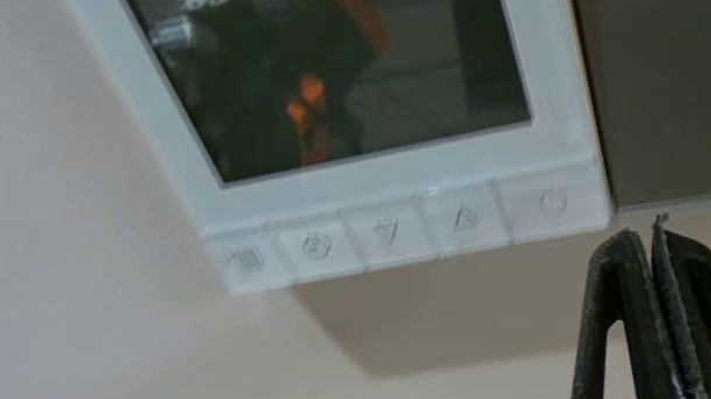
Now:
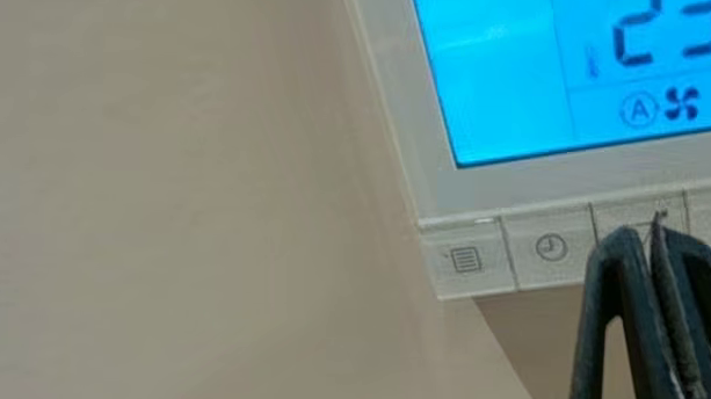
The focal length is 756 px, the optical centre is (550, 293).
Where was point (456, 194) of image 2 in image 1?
[227, 208]
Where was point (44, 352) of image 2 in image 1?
out of view
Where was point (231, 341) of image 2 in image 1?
[84, 333]
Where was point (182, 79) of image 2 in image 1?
out of view
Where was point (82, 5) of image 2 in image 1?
out of view
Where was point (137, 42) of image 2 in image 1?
out of view
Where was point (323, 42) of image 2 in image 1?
[103, 78]
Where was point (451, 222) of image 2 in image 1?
[227, 231]
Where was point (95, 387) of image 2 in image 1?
out of view
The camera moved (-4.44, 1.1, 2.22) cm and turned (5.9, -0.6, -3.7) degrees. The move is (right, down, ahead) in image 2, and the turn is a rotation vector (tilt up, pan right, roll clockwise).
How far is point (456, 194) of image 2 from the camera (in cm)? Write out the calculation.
Same point in image 1: (227, 208)
Lens distortion: small
Corrected for the turn = (227, 208) rotated by (-5.9, 0.6, 3.7) degrees = (242, 266)
Parallax in x = 242 − 456 = -214 px
Pixels from centre = 242 − 550 = -308 px
Depth = (focal length × move right − pixels from centre × move ahead) / parallax = (756 × (-4.44) − (-308) × 2.22) / (-214) = (-3356.64 − (-683.76)) / (-214) = -2672.88 / (-214) = 12.5 cm
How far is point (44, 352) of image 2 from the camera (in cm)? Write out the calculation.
Same point in image 1: out of view, so can't triangulate
Depth ≈ 16.3 cm
